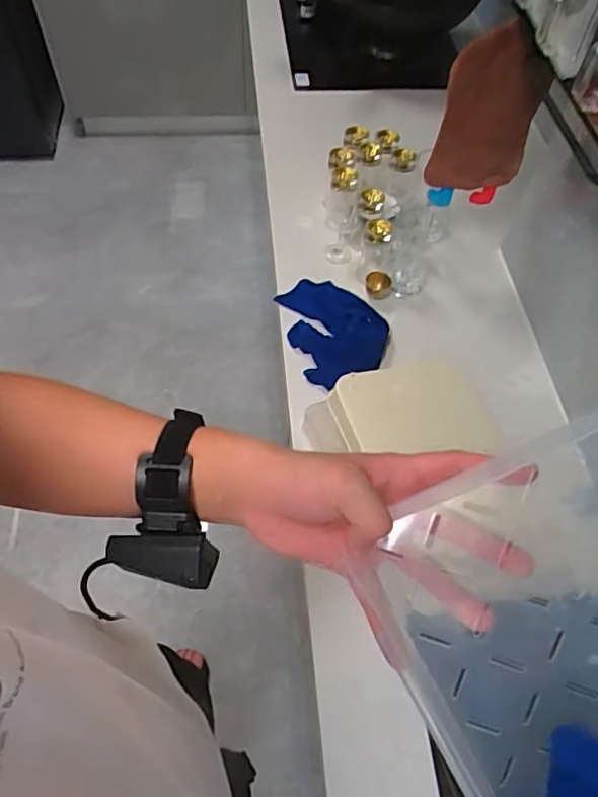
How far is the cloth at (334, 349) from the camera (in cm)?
87.4
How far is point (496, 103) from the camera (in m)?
0.755
